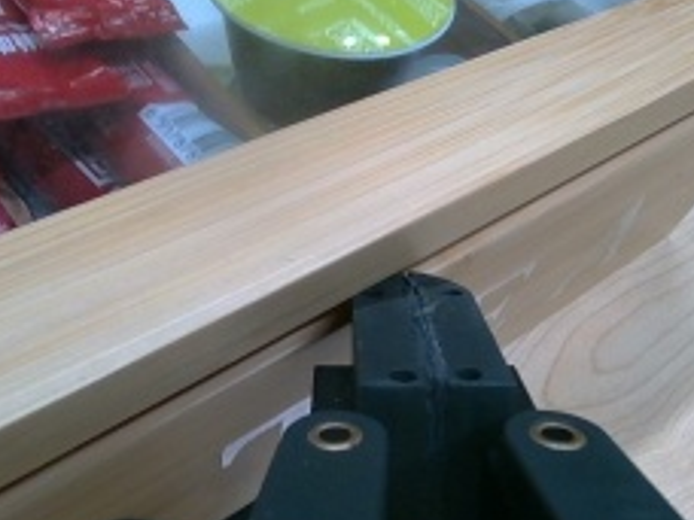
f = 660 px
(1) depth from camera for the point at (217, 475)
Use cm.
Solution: Somewhere near 9.7 cm.
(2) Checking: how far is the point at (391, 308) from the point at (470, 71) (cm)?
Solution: ~5.4 cm
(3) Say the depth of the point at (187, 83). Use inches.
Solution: The point at (187, 83) sits about 5.0 in away.
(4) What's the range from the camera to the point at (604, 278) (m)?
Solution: 0.211 m, roughly.
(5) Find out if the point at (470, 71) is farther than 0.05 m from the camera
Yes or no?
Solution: Yes.
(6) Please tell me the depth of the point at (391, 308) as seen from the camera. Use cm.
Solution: 8.6 cm or so.
